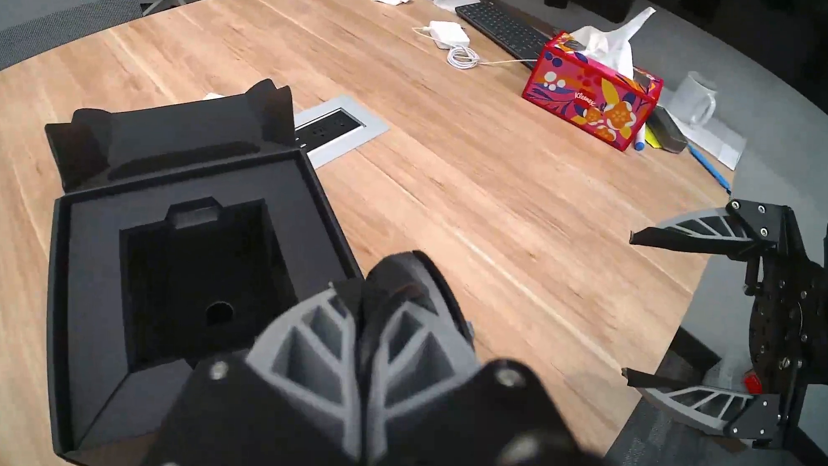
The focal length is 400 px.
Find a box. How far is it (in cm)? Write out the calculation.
Location: (569, 85)
Edges: (538, 60), (646, 118)
Size in the image = √((646 - 538)² + (118 - 60)²) = 123 px
Physical size ≈ 22.6 cm
Depth = focal length · physical size / size in the image = 400 · 22.6 / 123 = 73.5 cm
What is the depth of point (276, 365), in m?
0.085
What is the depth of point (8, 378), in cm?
33.7
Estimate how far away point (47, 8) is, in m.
0.752
